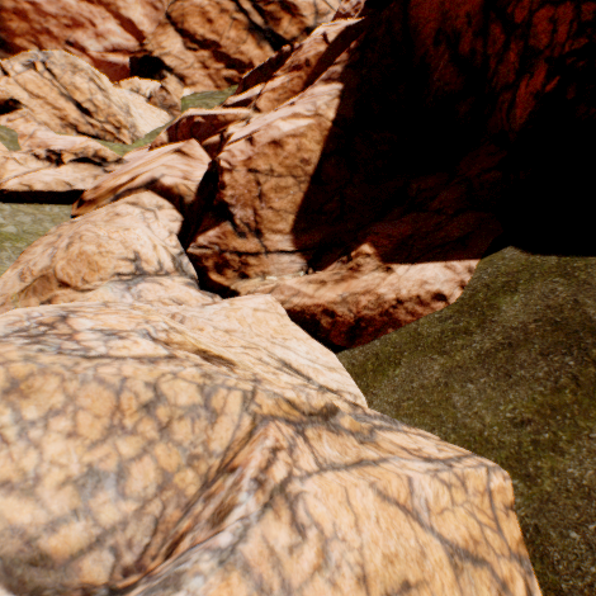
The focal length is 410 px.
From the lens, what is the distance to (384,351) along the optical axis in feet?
33.1

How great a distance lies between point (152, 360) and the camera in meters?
5.18

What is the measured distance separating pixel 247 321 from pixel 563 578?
766 cm

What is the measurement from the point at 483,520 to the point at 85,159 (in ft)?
68.5

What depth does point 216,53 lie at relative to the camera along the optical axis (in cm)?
3555

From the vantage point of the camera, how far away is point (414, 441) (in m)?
7.01

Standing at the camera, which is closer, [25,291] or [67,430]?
[67,430]

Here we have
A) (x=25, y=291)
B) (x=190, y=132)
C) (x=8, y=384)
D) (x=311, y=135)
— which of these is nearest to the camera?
(x=8, y=384)

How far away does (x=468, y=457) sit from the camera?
6.96 meters

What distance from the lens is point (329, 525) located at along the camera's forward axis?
13.6 ft

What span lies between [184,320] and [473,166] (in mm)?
9865

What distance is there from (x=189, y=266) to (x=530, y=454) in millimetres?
10658

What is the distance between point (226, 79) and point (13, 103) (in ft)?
58.9

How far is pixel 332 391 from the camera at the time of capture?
923 cm

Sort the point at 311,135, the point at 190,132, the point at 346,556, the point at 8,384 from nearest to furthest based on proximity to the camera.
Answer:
the point at 346,556, the point at 8,384, the point at 311,135, the point at 190,132

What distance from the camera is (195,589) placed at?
3.16 meters

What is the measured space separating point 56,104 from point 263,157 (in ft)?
54.6

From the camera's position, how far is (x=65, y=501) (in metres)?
3.86

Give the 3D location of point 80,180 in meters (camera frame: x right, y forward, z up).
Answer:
(-9.39, 18.54, 5.20)

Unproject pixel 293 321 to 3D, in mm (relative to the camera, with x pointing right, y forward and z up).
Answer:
(-73, 11375, -615)

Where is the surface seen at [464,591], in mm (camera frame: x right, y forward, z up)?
(1947, 4693, -3380)

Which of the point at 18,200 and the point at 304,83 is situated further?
the point at 304,83

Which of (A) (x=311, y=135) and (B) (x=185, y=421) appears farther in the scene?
(A) (x=311, y=135)
